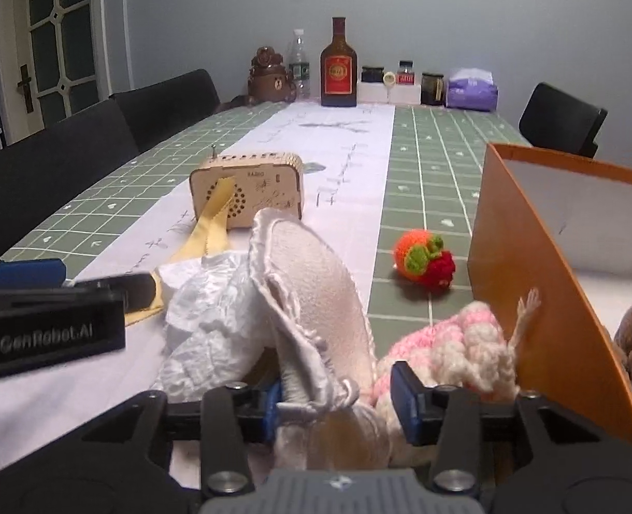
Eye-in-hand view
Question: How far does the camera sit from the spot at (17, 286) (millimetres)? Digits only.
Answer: 170

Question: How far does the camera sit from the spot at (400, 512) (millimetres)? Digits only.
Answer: 46

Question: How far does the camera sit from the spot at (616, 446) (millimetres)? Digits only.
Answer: 51

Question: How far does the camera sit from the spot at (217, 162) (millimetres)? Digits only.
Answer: 385

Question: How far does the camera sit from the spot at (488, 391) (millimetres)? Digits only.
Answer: 148

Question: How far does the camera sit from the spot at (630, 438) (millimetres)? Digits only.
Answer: 69

